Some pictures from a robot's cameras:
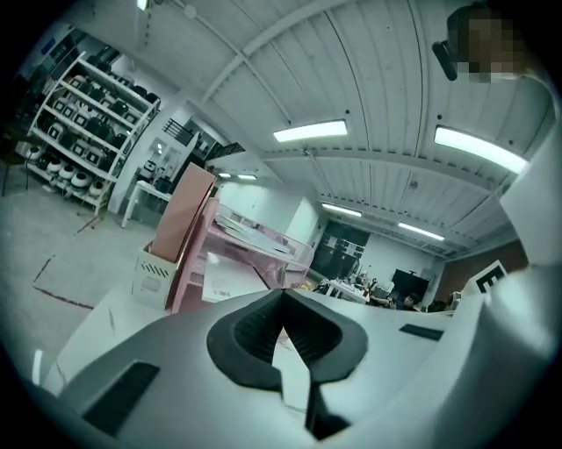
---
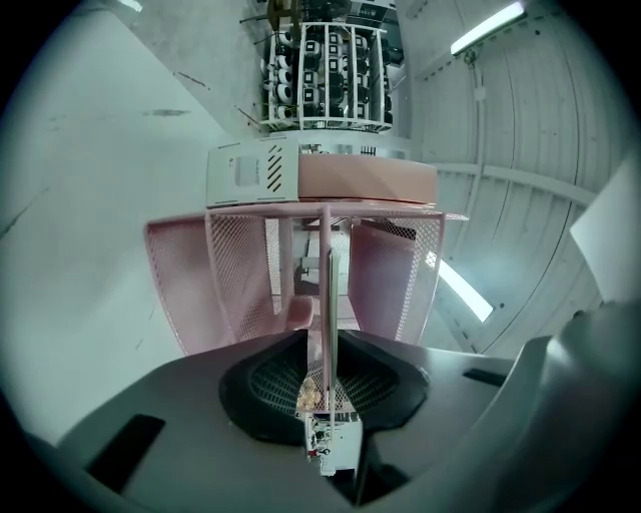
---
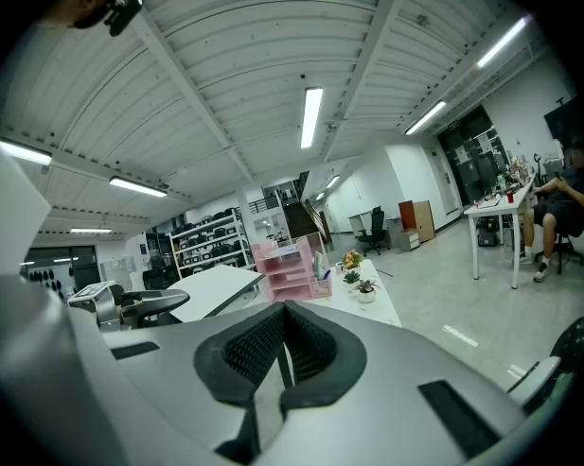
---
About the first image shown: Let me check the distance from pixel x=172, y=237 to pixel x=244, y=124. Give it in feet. 10.6 ft
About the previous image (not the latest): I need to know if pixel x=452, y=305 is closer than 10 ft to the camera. yes
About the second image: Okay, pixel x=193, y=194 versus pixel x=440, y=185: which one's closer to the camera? pixel x=193, y=194
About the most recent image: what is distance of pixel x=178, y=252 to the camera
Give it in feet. 10.5 ft
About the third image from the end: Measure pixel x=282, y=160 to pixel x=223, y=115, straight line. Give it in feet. 5.7 ft
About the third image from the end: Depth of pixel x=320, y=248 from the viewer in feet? 14.2 ft
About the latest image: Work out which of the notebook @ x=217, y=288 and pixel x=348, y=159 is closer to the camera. the notebook @ x=217, y=288
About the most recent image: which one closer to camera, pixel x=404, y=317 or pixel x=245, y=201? pixel x=404, y=317
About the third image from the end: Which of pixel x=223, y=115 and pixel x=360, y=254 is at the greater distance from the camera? pixel x=360, y=254
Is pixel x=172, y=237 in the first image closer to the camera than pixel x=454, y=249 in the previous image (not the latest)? yes
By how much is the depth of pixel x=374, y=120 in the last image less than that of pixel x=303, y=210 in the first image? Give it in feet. 5.3 ft
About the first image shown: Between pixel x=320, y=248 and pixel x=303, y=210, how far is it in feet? 4.9 ft
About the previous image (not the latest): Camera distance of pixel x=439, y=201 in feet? 6.7 ft
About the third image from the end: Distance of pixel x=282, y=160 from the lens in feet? 10.5 ft
